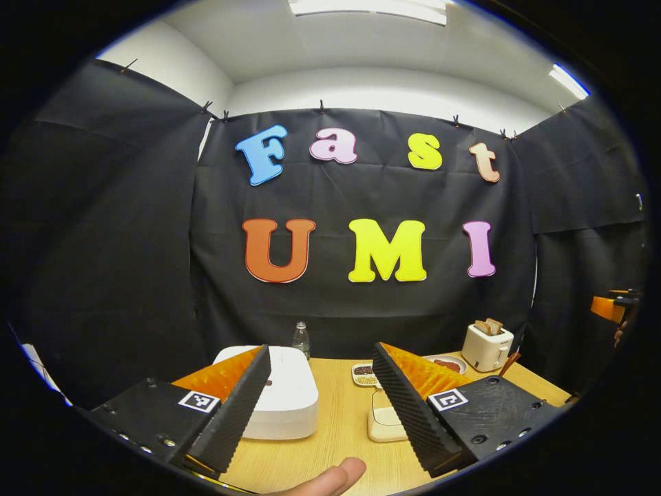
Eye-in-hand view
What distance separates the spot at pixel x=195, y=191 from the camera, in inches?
34.2 inches
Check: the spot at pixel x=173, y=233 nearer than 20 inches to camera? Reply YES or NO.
NO
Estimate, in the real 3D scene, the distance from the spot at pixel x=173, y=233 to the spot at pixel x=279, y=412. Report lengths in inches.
33.1 inches
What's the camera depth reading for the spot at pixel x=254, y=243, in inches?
35.1 inches
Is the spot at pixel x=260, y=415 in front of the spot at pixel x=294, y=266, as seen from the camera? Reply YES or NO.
YES
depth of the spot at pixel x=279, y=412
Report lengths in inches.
9.9 inches
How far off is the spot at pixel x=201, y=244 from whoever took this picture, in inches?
33.6 inches
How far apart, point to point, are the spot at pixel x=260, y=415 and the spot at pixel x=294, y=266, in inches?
26.6 inches
